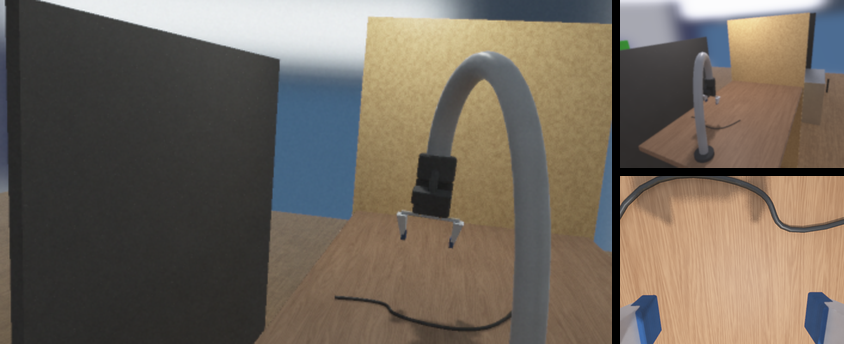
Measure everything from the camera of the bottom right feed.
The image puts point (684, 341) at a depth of 0.216m.
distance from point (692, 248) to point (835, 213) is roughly 0.168m
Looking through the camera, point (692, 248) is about 0.187m away.
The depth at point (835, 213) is 0.181m.
